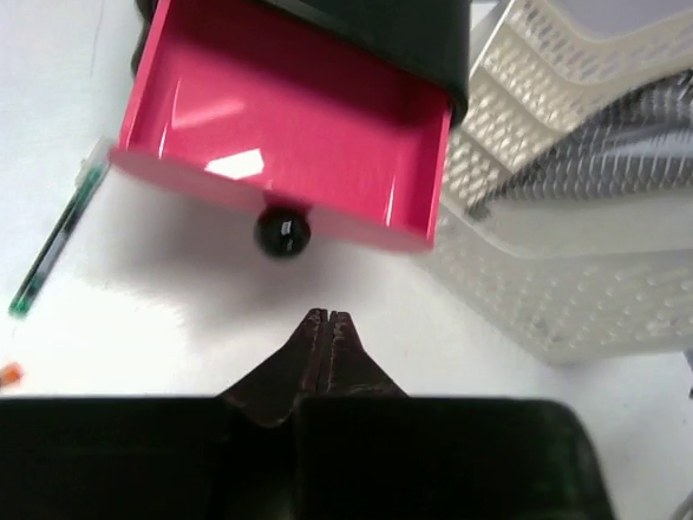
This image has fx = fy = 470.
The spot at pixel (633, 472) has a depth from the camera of 50.2 cm.
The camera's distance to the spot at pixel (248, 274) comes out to 37.5 cm.
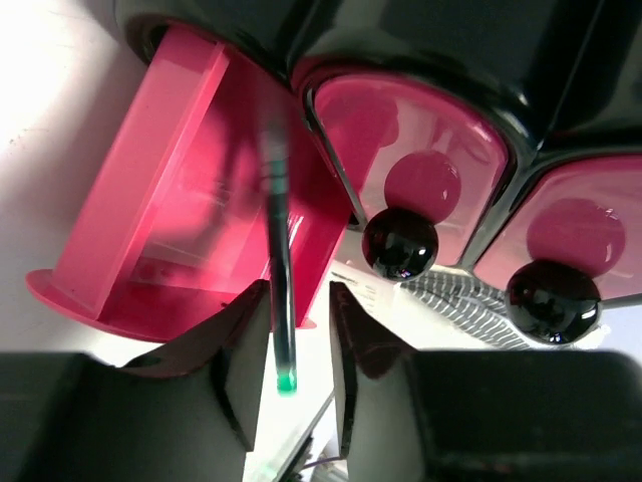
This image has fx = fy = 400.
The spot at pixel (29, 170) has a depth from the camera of 11.1 cm.
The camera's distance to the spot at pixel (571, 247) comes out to 12.2 cm.
